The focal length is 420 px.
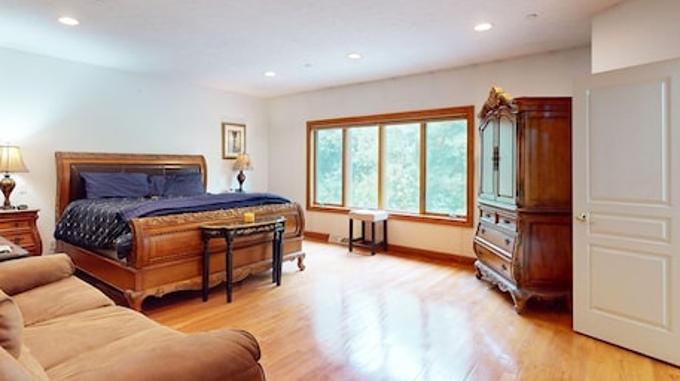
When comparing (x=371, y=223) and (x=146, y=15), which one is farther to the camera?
(x=371, y=223)

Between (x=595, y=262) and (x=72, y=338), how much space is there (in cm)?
311

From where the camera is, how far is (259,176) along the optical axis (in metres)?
7.08

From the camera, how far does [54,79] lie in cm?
450

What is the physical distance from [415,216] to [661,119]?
3.23 m

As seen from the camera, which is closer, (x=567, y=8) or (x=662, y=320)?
(x=662, y=320)

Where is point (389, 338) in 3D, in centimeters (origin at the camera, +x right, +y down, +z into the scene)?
(33, 101, 295)

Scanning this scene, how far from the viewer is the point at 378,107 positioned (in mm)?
5880

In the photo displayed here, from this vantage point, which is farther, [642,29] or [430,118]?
[430,118]

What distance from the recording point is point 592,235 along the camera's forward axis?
2.95 meters

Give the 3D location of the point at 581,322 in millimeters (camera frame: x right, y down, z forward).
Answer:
(1681, 915, 3074)

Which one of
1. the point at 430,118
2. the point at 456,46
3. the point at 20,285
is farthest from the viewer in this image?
the point at 430,118

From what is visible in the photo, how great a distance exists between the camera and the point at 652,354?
272 centimetres

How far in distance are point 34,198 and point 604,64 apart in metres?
5.63

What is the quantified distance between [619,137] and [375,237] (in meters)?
3.60

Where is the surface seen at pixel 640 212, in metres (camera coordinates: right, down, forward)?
(1.87, 0.13, 2.72)

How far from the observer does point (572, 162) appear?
3186mm

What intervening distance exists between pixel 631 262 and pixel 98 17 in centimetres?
427

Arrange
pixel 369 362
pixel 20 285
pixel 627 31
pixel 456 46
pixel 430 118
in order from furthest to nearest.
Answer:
pixel 430 118 > pixel 456 46 > pixel 627 31 > pixel 369 362 > pixel 20 285

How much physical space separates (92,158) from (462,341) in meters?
4.47

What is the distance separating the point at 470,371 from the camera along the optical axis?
251 centimetres

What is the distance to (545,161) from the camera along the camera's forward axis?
348cm

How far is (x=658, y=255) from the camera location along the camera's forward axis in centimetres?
267
